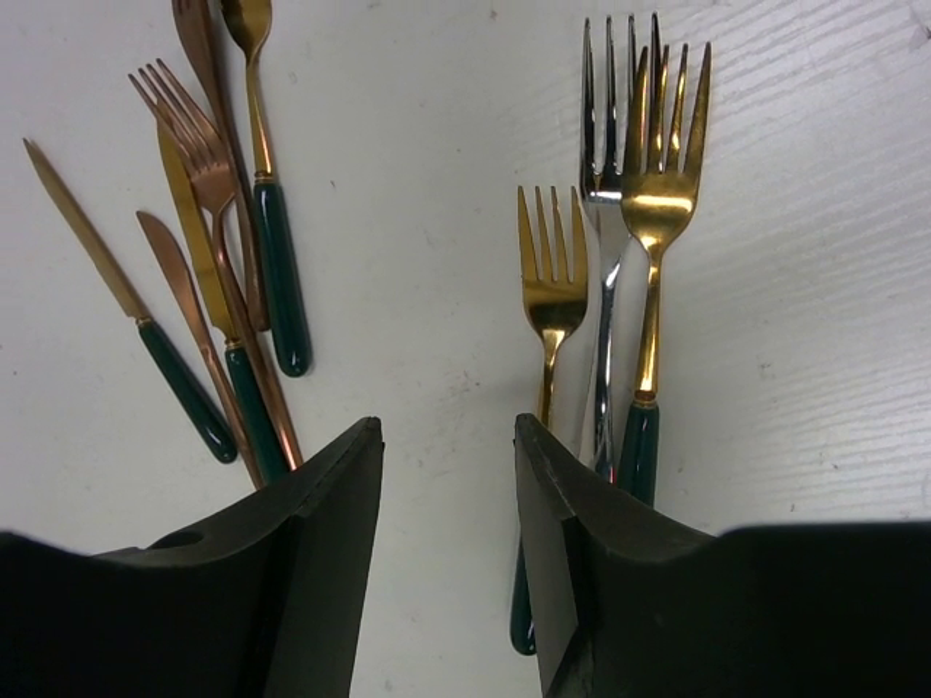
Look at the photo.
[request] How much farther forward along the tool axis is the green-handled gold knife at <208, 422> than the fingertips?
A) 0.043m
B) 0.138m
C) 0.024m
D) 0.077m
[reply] D
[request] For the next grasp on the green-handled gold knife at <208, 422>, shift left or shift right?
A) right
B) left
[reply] B
